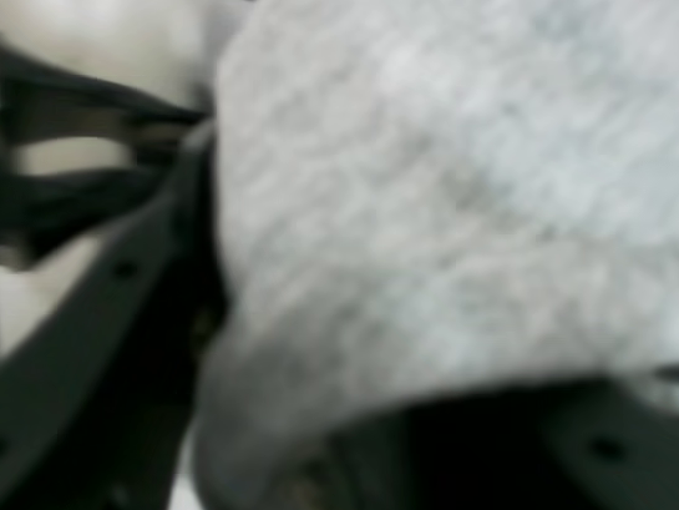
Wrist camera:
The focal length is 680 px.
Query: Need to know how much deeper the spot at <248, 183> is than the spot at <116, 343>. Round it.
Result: 2 cm.
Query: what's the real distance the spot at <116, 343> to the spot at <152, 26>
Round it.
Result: 25 cm.
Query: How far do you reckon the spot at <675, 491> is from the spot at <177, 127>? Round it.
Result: 22 cm.
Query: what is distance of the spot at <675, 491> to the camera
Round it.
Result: 6 cm.
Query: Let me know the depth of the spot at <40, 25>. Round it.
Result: 31 cm.
